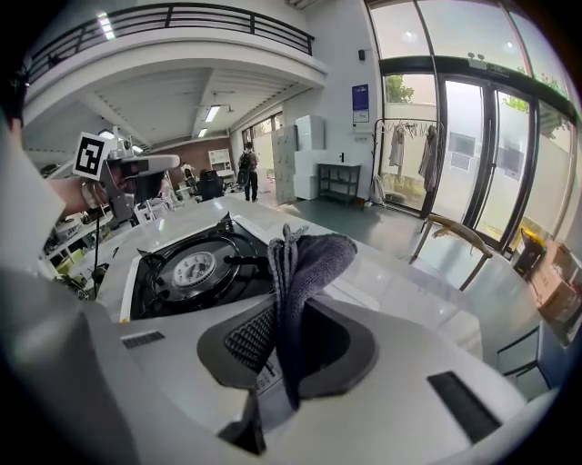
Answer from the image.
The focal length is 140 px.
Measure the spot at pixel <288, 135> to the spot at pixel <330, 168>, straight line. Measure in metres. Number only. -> 1.23
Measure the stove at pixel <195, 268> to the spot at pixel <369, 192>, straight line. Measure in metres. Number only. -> 2.54
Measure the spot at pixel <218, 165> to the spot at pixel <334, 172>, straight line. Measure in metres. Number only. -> 5.19
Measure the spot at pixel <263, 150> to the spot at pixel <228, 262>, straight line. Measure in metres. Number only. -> 5.21
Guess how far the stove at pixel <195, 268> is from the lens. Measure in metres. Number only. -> 0.18
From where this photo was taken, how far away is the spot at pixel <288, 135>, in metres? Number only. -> 2.63
